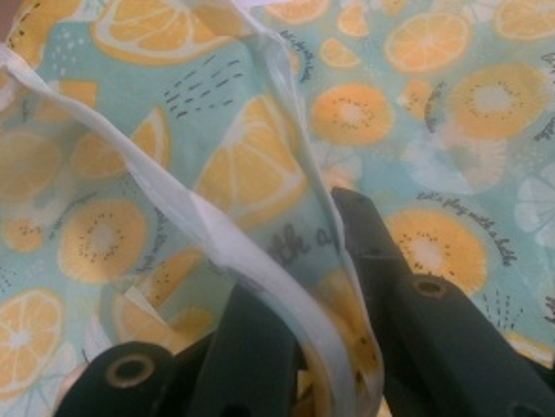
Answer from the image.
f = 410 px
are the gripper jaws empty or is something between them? White-edged material between them
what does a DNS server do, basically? Turns domain names into IP addresses
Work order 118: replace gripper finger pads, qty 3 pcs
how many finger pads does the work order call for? The work order calls for 3 pcs.
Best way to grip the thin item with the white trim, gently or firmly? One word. Gently
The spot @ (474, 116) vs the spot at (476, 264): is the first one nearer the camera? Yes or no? no
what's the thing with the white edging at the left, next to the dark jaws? It looks like a thin fabric bag or pouch with a citrus print.
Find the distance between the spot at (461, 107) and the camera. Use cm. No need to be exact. 21
